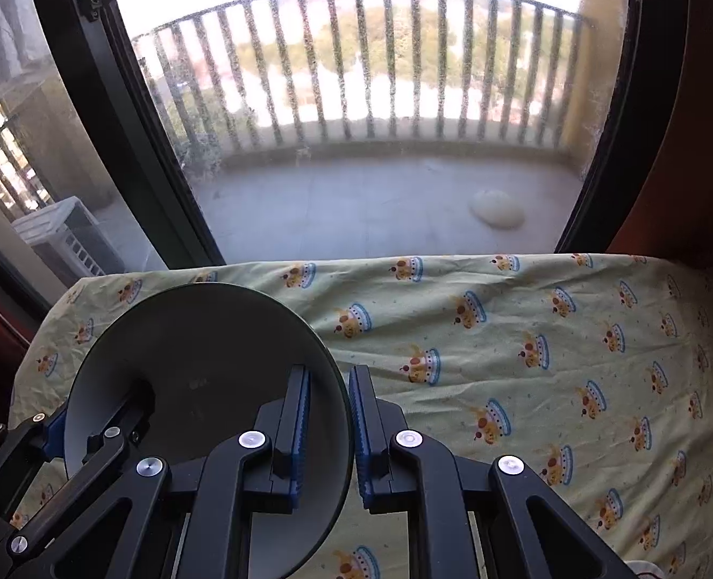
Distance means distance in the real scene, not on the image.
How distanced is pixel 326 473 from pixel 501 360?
24.1 centimetres

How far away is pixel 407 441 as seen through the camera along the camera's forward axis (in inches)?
3.07

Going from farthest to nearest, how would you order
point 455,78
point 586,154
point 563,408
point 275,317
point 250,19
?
1. point 586,154
2. point 455,78
3. point 250,19
4. point 563,408
5. point 275,317

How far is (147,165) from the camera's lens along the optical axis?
0.395 meters

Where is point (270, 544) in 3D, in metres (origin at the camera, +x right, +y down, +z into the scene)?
(-0.029, 0.093, 0.092)

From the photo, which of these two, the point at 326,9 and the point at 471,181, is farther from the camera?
the point at 471,181

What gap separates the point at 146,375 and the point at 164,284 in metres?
0.278

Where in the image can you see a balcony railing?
(384,64)

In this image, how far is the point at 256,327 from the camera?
12.5cm

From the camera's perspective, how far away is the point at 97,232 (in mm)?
1214

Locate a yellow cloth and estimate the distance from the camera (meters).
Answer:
(519,354), 0.290 meters

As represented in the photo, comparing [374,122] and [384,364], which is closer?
[384,364]

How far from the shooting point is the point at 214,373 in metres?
0.134

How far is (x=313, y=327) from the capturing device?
32.0cm

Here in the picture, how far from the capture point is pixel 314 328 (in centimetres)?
31.9

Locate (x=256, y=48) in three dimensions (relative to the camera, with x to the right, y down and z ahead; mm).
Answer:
(-124, -319, 337)

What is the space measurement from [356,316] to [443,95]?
0.336 meters

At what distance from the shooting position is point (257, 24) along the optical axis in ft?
1.017

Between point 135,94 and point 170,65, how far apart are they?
66mm
